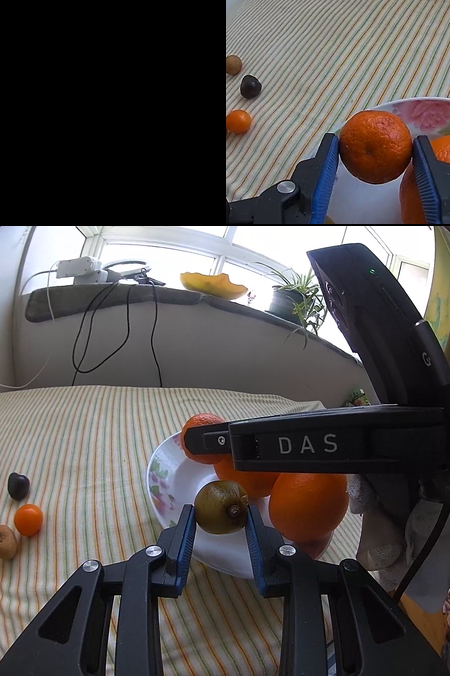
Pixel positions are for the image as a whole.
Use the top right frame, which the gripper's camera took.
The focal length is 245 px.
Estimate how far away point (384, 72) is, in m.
0.236
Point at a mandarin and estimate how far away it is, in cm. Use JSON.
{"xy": [375, 151], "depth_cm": 10.6}
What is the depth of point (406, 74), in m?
0.230
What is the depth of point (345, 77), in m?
0.239
